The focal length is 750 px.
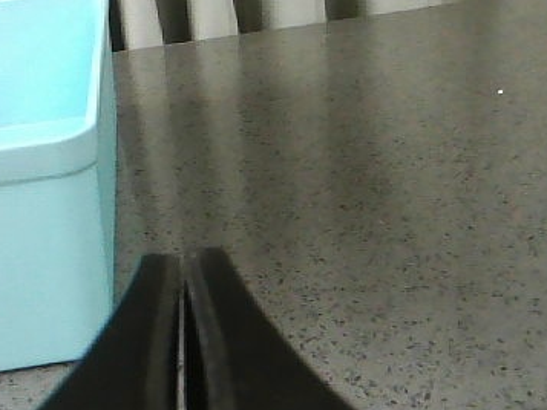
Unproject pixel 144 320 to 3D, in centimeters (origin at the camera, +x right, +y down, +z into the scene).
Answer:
(-1.6, 1.4, 9.2)

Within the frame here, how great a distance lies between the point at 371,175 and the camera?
450mm

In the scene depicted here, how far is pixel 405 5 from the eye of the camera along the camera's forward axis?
0.78 m

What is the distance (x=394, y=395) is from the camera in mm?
289

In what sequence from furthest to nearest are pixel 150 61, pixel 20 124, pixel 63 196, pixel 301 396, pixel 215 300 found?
pixel 150 61
pixel 20 124
pixel 63 196
pixel 215 300
pixel 301 396

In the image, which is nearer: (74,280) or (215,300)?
(215,300)

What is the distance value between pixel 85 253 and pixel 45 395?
5.9 centimetres

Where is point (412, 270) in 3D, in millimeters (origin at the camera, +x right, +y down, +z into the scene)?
(63, 29, 359)

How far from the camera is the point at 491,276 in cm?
35.1

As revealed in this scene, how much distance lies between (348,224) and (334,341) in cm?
9.7

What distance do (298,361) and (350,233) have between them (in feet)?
1.02

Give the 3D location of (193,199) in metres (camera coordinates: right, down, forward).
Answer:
(-0.046, -0.003, 0.439)

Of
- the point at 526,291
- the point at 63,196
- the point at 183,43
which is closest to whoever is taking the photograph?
the point at 63,196

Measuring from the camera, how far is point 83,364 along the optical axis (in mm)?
82

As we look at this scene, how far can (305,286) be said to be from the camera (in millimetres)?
353

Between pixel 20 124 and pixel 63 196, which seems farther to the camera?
pixel 20 124

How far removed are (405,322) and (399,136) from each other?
0.640 ft

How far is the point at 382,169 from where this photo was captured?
45.5 cm

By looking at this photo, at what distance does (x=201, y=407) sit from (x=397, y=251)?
0.29 m

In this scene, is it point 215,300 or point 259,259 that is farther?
point 259,259

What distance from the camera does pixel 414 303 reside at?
337 millimetres

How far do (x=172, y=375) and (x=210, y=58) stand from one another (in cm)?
62.7

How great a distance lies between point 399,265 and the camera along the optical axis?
363 millimetres
